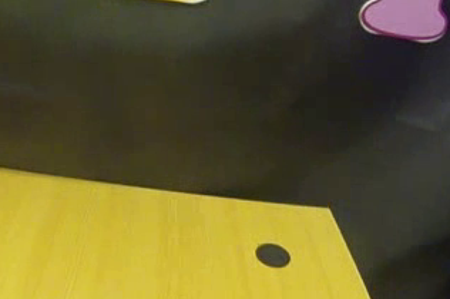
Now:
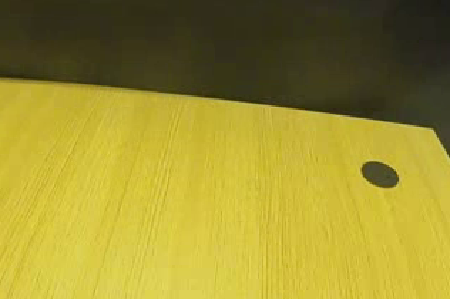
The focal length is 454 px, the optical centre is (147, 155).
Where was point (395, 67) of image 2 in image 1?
[291, 154]
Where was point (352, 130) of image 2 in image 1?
[250, 214]
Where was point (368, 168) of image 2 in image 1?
[262, 250]
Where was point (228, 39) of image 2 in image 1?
[136, 132]
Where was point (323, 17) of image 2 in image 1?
[223, 113]
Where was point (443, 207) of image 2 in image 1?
[332, 283]
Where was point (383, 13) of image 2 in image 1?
[280, 108]
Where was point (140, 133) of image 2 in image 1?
[54, 216]
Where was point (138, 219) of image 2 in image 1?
[51, 298]
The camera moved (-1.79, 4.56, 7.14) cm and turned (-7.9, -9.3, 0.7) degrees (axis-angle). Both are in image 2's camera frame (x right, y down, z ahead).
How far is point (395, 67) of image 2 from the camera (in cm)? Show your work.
Same point in image 1: (291, 154)
Lens distortion: too large to triangulate
Depth by eye ≈ 57.2 cm
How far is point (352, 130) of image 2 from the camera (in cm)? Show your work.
Same point in image 1: (250, 214)
Lens distortion: too large to triangulate
Depth by eye ≈ 64.9 cm
